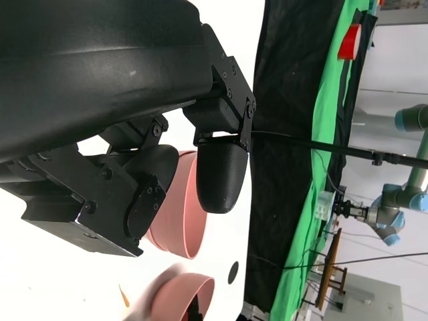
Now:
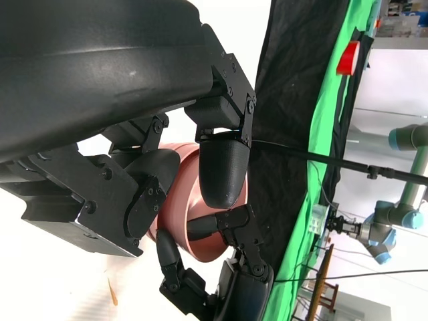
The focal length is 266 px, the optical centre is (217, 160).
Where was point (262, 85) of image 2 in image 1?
[262, 75]
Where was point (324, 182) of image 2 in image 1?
[329, 169]
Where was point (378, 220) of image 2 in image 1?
[386, 203]
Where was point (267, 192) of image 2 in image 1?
[272, 182]
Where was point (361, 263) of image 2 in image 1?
[370, 245]
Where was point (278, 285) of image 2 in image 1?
[287, 271]
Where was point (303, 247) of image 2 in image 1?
[310, 234]
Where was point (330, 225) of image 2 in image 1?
[337, 210]
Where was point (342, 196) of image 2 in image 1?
[349, 179]
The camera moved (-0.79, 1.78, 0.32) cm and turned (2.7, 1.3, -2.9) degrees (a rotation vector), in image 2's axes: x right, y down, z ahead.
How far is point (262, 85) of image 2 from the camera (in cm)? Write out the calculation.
Match in image 1: (262, 75)
Lens distortion: small
Corrected for the turn = (262, 75) rotated by (-2.7, -1.3, 2.9) degrees = (259, 91)
Shift in y = 91 − 85 = 6 px, too small to triangulate
Depth by eye ≈ 89.8 cm
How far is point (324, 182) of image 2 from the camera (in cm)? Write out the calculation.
Match in image 1: (329, 169)
Lens distortion: small
Corrected for the turn = (329, 169) rotated by (-2.7, -1.3, 2.9) degrees = (321, 187)
Shift in y = 187 − 182 = 5 px, too small to triangulate
Depth by eye ≈ 113.4 cm
